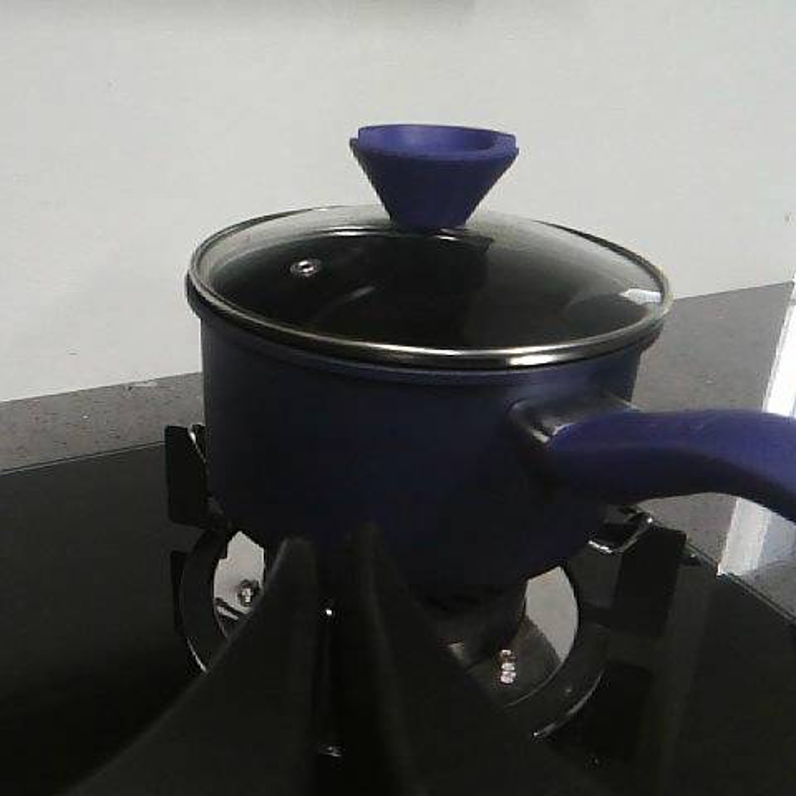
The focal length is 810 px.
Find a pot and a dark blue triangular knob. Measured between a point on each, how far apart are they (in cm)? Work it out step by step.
Pot: at (418, 372), depth ≈ 21.4 cm
Dark blue triangular knob: at (428, 173), depth ≈ 26.5 cm
Offset in the image plane ≈ 6.5 cm
Depth offset = 26.5 − 21.4 = 5.1 cm
Straight-line distance = √(offset in the image plane² + depth offset²) = √(6.5² + 5.1²) = 8.3 cm
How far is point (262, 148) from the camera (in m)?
0.54
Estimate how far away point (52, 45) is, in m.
0.46
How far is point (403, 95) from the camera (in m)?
0.57
